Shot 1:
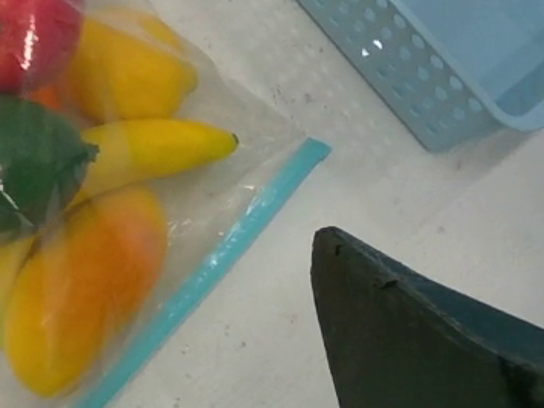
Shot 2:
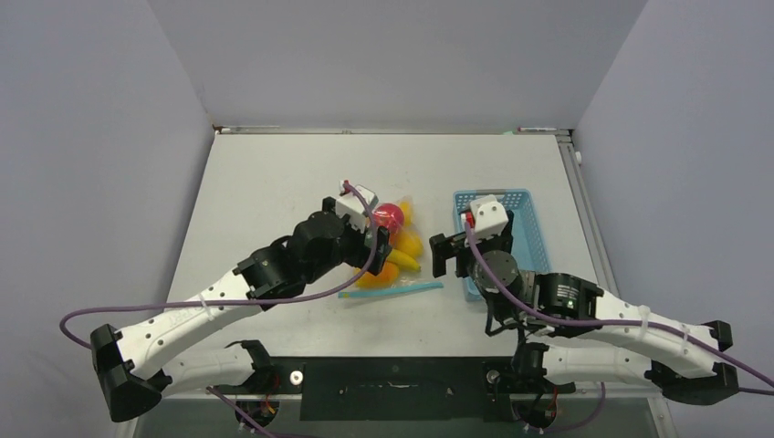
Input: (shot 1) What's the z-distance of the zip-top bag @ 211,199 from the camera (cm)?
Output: 39.9 centimetres
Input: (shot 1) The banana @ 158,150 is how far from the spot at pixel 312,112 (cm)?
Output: 12.8 centimetres
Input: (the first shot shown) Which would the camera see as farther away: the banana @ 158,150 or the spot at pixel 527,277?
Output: the spot at pixel 527,277
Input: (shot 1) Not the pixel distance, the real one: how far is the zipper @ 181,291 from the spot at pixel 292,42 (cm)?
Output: 18.1 centimetres
